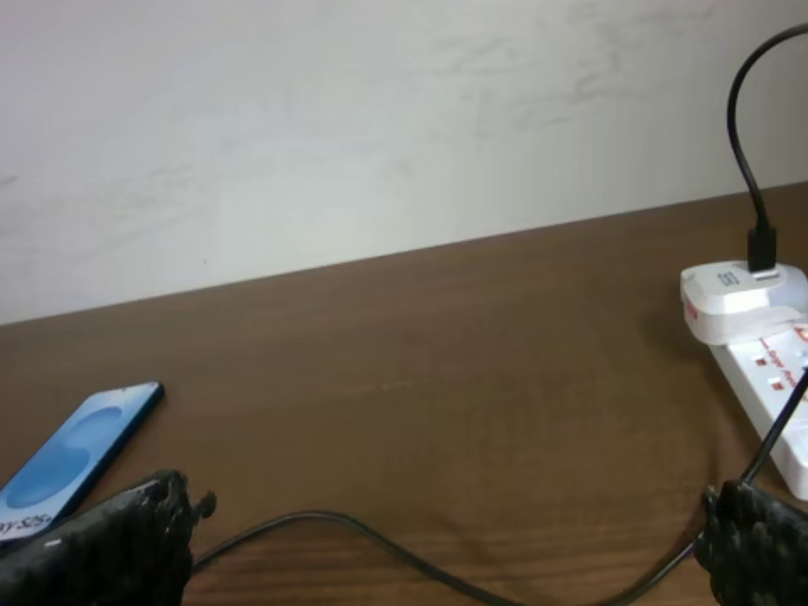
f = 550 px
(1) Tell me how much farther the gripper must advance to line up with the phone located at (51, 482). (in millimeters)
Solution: About 224 mm.
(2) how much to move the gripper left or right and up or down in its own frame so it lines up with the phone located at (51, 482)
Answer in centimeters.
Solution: Move the gripper 29.1 cm left and 20.7 cm down.
